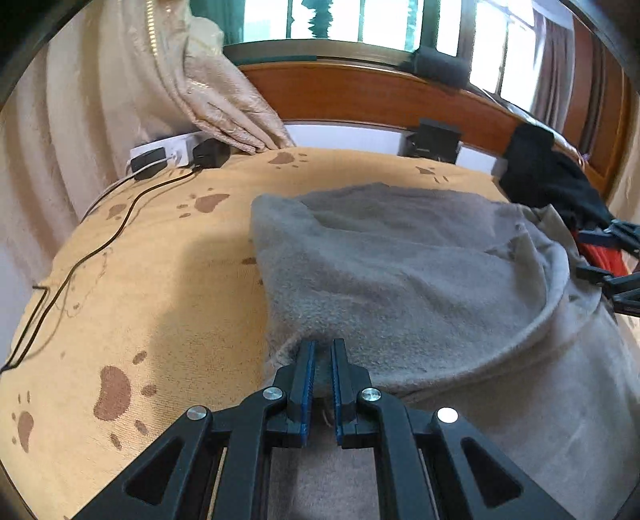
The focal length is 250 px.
**Question:** How far is the spot at (437, 236) from me, looking through this camera in mm?
**Answer:** 216 mm

**Question:** How far is the spot at (469, 119) from me, looking through this camera in mm?
**Answer:** 335 mm

**Question:** How far is the spot at (428, 352) from me, looking through this camera in mm?
**Answer:** 132 mm

**Question:** How far is the spot at (467, 193) from me, looking through this camera in mm?
**Answer:** 293 mm

**Question:** How far is the spot at (477, 267) from me, looking through this camera in mm?
**Answer:** 187 mm

**Question:** How far is the spot at (468, 170) from me, looking through this camera in mm?
**Answer:** 397 mm

